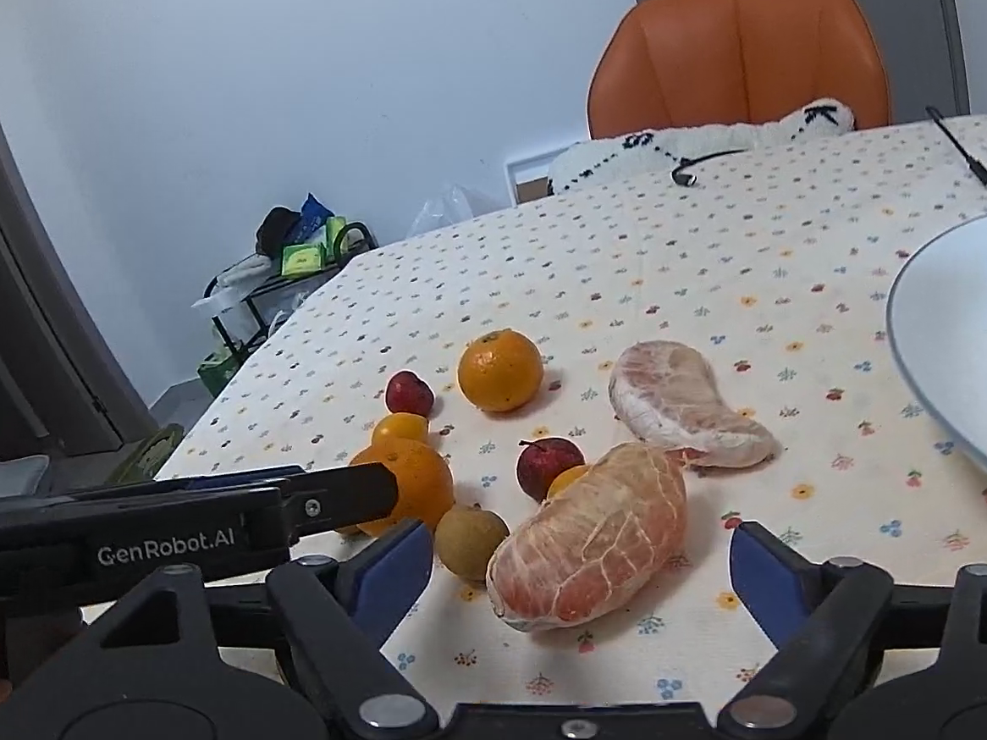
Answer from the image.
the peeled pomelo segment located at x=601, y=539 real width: 3.8 cm.
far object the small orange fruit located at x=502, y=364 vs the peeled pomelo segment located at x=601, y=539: The small orange fruit.
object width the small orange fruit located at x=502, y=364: 4.0 cm.
